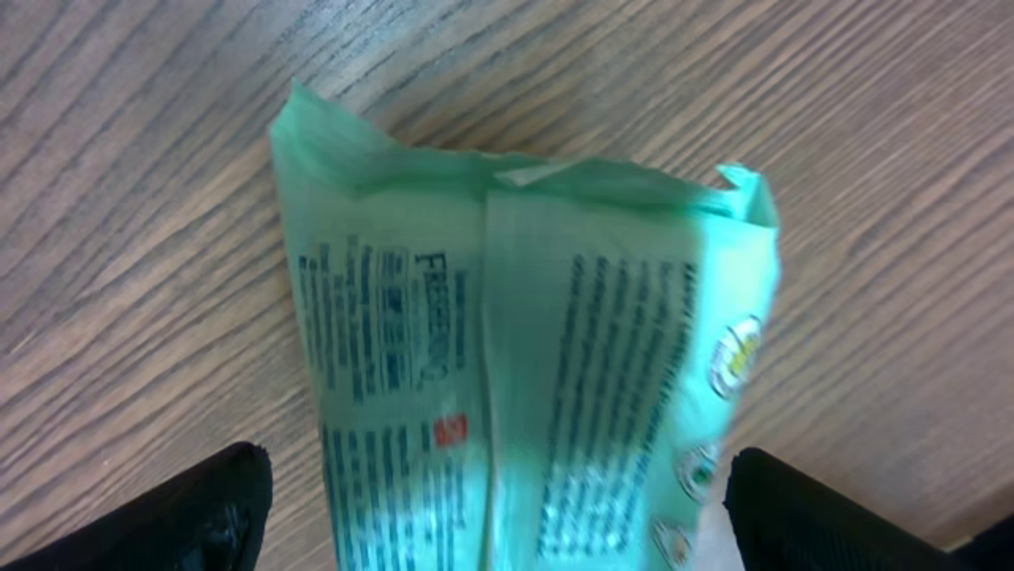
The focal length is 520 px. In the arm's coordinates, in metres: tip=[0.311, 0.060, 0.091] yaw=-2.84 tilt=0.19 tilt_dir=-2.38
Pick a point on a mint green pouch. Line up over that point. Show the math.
Mint green pouch: at (533, 292)
Going straight down, the gripper lands at: (501, 472)
Offset right in the image ~ 0.001 m
Offset up in the image ~ 0.041 m
Image right, in the arm's axes = (cos(yaw), sin(yaw)) = (cos(-2.84), sin(-2.84)) = (-0.955, -0.297)
Image up, in the arm's axes = (-sin(yaw), cos(yaw)) = (0.297, -0.955)
Move = offset right * image right + offset up * image up = 0.001 * (-0.955, -0.297) + 0.041 * (0.297, -0.955) = (0.011, -0.039) m
New position = tip + move = (0.311, 0.060) + (0.011, -0.039) = (0.322, 0.021) m
Distance to move = sqrt(0.011**2 + (-0.039)**2) = 0.041 m
Lined up before moving (within 0.02 m)? 0.041 >= 0.02, so no
